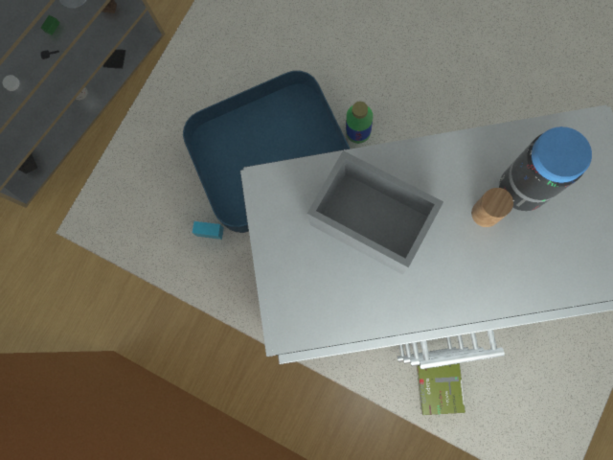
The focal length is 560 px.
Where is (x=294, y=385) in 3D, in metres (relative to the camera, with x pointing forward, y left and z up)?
(1.766, 0.037, -0.487)

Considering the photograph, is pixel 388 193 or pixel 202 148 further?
pixel 202 148

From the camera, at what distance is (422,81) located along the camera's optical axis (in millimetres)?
1204

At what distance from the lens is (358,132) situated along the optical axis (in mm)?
1125

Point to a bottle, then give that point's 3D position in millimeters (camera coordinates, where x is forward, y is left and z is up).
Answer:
(358,123), at (1095, -101, 207)

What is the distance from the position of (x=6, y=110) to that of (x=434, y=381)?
140.2 cm

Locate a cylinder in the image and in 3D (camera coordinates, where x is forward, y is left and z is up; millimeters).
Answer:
(492, 207), at (657, -217, 26)

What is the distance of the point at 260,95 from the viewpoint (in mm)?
1204

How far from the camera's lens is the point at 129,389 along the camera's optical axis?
1.468m

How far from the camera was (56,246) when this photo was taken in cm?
190.7

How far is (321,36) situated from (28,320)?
1.346 m

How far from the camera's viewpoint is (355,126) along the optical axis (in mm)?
1103

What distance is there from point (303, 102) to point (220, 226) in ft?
1.056

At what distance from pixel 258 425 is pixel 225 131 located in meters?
0.978

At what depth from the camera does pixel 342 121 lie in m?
1.198

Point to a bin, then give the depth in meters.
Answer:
(258, 137), 1.200 meters

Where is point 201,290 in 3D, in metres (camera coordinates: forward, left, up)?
(1.144, 0.212, -0.123)

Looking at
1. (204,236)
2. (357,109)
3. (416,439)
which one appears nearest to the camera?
(357,109)

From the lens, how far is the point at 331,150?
118.3 centimetres

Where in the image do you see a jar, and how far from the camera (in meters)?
(547, 168), 0.580 meters

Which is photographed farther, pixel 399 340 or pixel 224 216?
pixel 224 216
